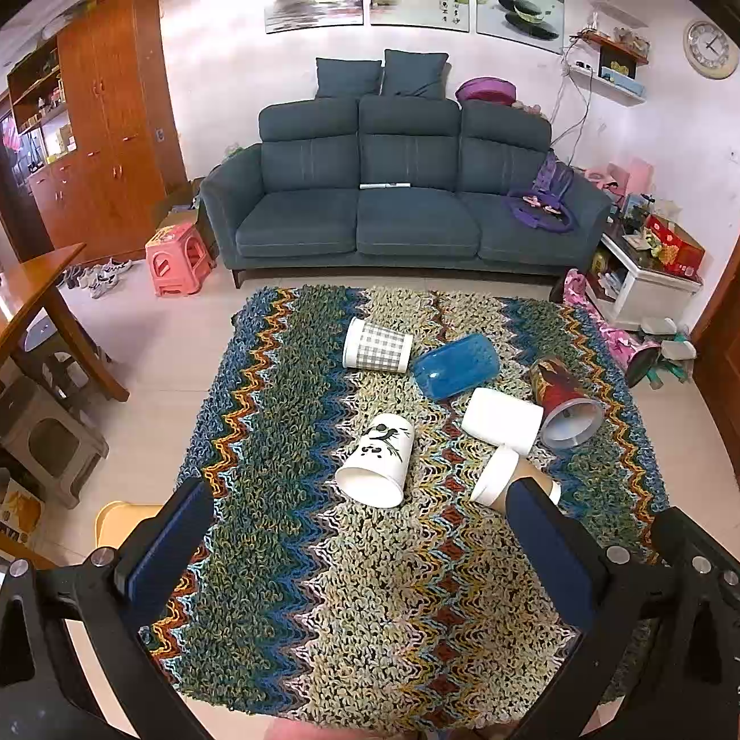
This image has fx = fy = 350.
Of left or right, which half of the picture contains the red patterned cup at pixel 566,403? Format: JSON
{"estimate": "right"}
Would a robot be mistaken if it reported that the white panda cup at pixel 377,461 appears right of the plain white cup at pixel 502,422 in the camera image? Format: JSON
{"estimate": "yes"}
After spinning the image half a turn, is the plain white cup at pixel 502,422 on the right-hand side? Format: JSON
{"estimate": "no"}
